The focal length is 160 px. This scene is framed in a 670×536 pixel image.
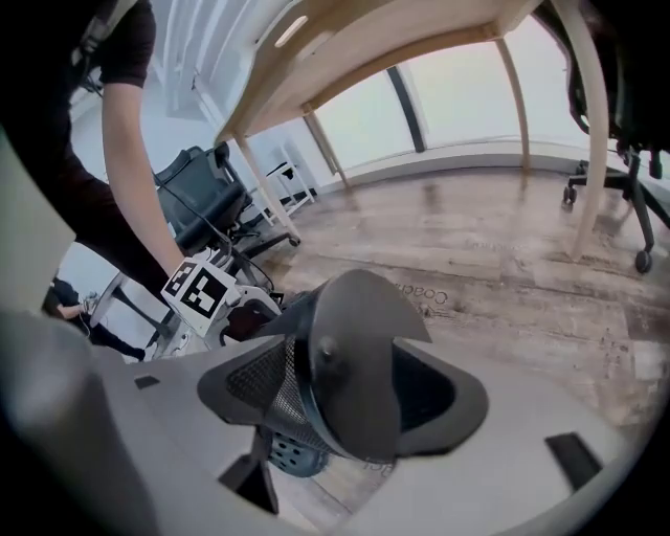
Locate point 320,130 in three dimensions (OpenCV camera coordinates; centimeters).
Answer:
(-11.0, -95.8, 93.0)

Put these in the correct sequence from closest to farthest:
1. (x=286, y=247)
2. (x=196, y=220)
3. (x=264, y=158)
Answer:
(x=196, y=220) < (x=286, y=247) < (x=264, y=158)

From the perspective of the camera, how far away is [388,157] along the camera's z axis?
1.154 meters

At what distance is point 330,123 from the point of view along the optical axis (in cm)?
115.9

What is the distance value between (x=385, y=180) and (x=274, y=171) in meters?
0.906

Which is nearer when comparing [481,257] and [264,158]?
[481,257]

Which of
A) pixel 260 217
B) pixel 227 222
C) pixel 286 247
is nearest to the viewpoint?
pixel 227 222

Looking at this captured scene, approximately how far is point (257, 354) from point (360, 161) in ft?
5.479

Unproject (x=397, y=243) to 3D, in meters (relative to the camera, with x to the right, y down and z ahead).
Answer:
(0.225, -0.077, 0.558)

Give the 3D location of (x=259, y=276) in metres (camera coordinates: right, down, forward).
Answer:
(-0.476, 0.078, 0.918)

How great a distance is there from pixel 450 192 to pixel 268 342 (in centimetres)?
86.8

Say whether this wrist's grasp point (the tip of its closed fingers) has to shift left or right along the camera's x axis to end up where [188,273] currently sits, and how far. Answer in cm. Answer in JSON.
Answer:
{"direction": "left", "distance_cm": 17.7}

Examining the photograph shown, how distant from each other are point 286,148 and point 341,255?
131.2 centimetres

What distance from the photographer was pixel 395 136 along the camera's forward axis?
101.4 centimetres

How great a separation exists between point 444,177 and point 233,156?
1925 millimetres

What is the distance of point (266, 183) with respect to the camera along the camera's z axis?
0.762m

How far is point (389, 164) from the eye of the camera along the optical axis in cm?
101.3

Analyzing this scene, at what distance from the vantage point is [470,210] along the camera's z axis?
1.570ft

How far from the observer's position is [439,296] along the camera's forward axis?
1.167 feet

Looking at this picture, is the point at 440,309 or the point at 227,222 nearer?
the point at 440,309

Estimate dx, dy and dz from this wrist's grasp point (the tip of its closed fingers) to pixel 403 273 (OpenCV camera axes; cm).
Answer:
(21.1, -2.4, 35.2)

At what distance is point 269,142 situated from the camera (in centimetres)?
123.4

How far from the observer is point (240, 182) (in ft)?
1.919

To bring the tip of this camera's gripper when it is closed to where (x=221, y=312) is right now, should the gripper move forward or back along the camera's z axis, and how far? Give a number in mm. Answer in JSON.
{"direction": "forward", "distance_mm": 93}

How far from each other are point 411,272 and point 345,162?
1447 mm

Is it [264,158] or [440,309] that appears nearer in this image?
[440,309]

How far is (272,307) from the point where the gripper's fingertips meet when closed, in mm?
228
